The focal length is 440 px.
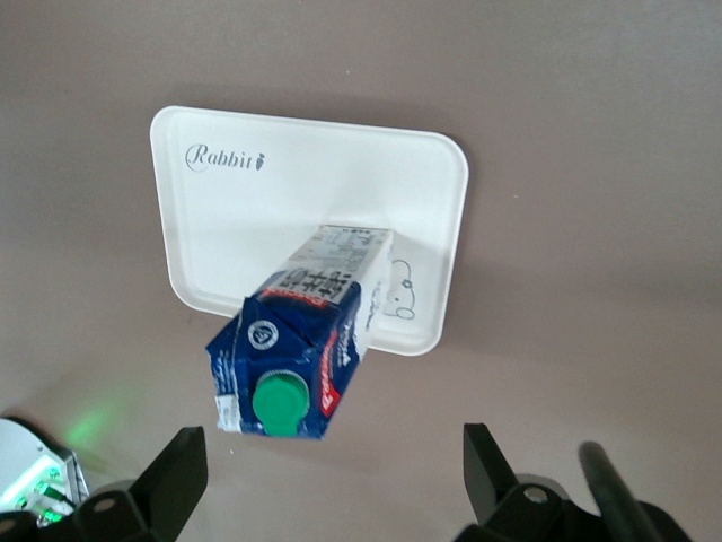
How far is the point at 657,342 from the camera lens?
38.3 cm

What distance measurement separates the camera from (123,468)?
701 millimetres

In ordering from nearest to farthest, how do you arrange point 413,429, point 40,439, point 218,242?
point 218,242 → point 413,429 → point 40,439

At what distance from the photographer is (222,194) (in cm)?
43.7

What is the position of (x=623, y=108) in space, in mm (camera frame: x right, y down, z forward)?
(192, -121, 320)

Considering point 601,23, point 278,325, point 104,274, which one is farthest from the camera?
point 104,274

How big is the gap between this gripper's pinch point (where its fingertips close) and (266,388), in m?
0.098

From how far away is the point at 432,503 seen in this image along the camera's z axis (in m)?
0.541

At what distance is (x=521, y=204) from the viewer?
0.368 m

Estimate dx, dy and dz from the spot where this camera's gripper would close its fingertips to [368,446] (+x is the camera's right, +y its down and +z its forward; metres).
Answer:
(0.016, 0.152, 0.367)

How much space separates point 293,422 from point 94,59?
1.329ft

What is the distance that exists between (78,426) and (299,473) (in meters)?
0.381

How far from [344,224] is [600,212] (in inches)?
8.63

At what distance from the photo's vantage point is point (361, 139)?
0.377 meters

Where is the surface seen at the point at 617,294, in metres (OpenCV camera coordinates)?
(0.220, 0.018, 0.376)

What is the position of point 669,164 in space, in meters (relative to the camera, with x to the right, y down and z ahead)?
(0.231, -0.082, 0.326)

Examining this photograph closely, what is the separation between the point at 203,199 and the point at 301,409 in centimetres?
27.7

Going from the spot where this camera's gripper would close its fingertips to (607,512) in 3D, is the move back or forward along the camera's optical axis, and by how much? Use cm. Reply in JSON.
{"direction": "back", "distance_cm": 6.7}

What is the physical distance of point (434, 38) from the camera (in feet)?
1.099

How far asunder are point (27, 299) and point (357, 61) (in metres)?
0.556

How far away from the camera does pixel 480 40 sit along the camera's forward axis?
1.074ft

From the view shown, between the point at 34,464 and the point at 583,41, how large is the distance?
96.6 cm

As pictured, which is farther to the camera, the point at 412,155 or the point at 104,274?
the point at 104,274

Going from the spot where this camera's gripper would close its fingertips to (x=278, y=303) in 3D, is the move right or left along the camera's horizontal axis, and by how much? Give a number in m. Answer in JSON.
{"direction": "left", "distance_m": 0.043}

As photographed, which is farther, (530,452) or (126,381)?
(126,381)

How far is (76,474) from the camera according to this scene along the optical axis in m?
0.746

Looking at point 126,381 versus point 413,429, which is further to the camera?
point 126,381
